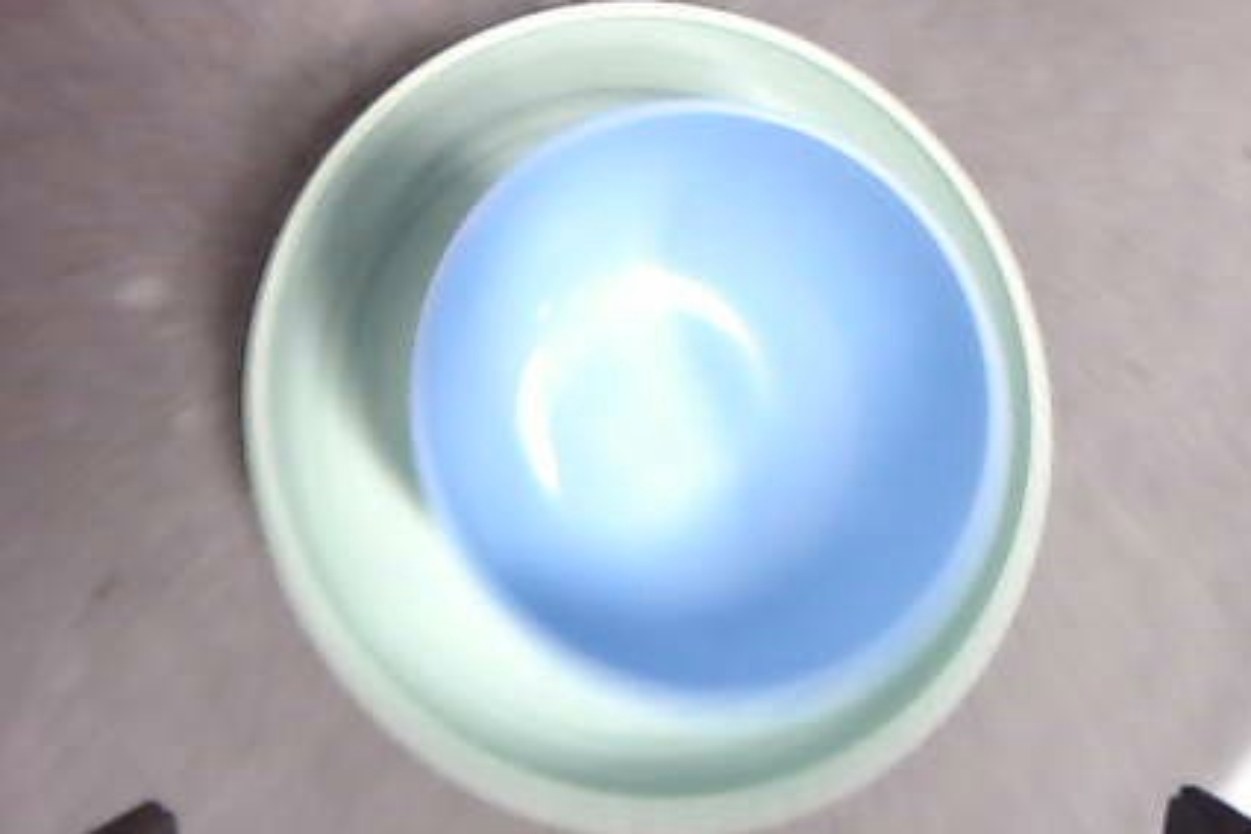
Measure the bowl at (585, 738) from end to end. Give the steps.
True span ~ 20.3 cm
Endpoints: (353, 125), (942, 715)
Span in the image = sqrt((942 - 353)**2 + (715 - 125)**2) = 834 px
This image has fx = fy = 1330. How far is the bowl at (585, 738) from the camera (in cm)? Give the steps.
Distance from the camera = focal length * true span / span in the image = 1330 * 20.3 / 834 = 32.4 cm
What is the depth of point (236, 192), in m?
0.32
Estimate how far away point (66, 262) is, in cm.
30.6
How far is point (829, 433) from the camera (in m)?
0.34
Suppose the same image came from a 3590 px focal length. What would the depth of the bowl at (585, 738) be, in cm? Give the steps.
Distance from the camera = focal length * true span / span in the image = 3590 * 20.3 / 834 = 87.4 cm
